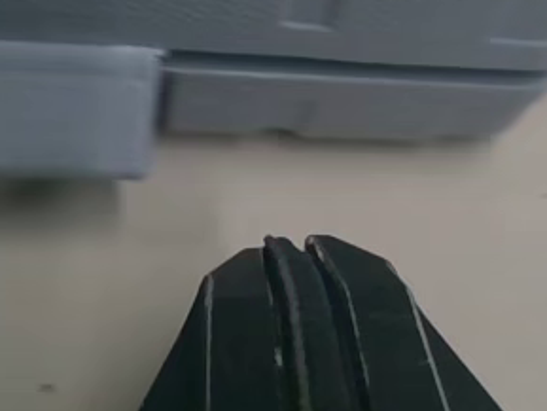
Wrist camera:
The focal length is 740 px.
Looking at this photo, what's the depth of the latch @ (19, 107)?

11 centimetres

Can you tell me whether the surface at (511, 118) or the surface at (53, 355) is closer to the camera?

the surface at (53, 355)

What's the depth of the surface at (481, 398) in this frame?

7 centimetres

